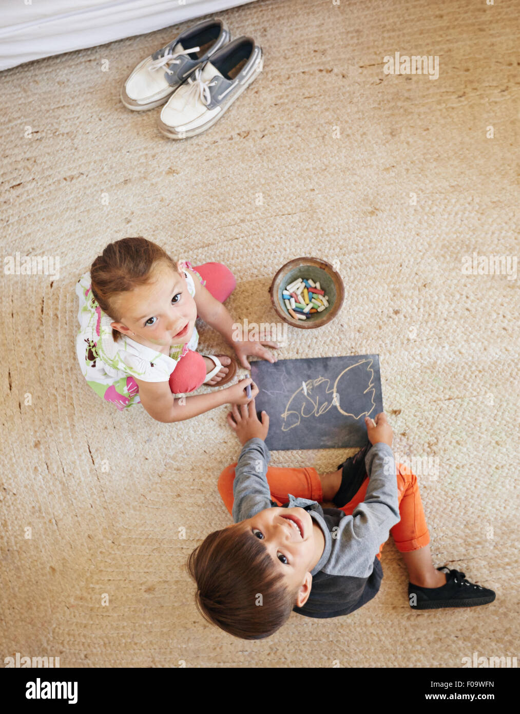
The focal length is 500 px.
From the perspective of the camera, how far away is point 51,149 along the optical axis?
1.21m

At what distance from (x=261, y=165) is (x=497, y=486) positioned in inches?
34.4

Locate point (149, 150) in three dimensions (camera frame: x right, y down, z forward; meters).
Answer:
(-0.26, -0.49, 1.19)

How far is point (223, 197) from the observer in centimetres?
116

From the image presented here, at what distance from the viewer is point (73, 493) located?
43.6 inches

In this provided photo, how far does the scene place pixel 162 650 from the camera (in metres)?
1.06

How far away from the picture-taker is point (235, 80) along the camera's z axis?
1.14 meters

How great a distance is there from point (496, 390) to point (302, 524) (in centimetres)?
53

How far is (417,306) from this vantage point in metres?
1.10

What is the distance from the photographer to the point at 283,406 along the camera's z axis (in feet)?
3.59

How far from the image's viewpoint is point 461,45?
3.74 feet

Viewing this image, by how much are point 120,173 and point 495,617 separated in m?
1.27

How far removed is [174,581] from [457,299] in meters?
0.86

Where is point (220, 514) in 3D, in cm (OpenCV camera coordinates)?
(-8, 34, 108)

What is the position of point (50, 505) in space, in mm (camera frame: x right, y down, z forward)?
(-462, 327, 1106)

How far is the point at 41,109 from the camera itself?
4.04 feet

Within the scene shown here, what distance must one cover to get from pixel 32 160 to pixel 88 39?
31cm

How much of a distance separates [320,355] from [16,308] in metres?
0.71
